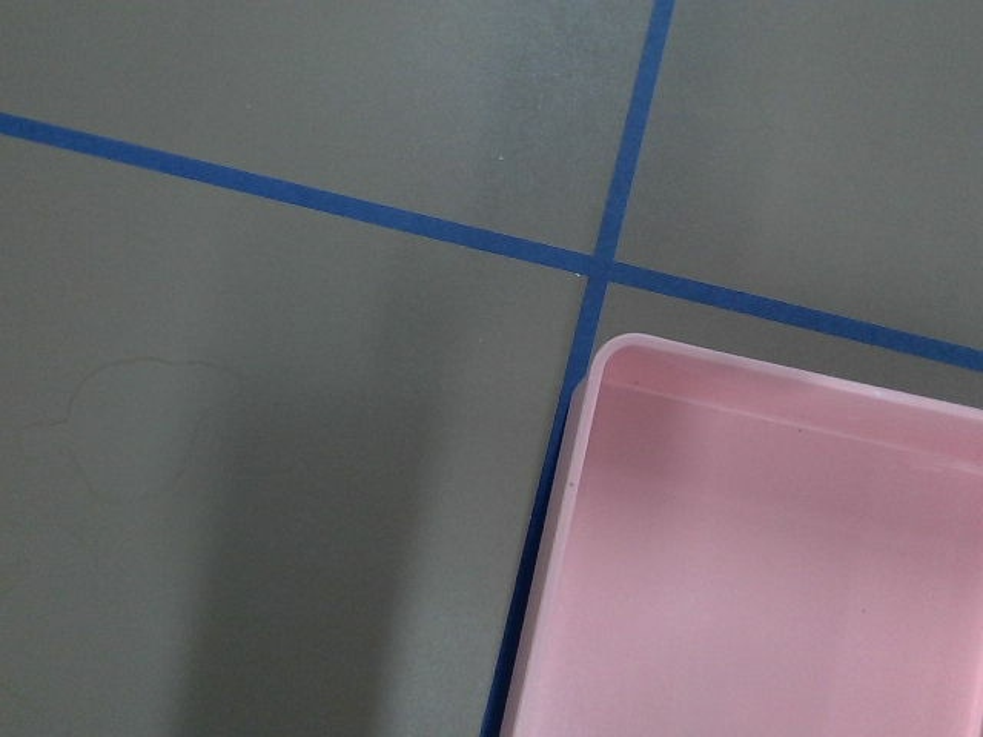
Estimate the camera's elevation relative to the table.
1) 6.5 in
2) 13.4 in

2

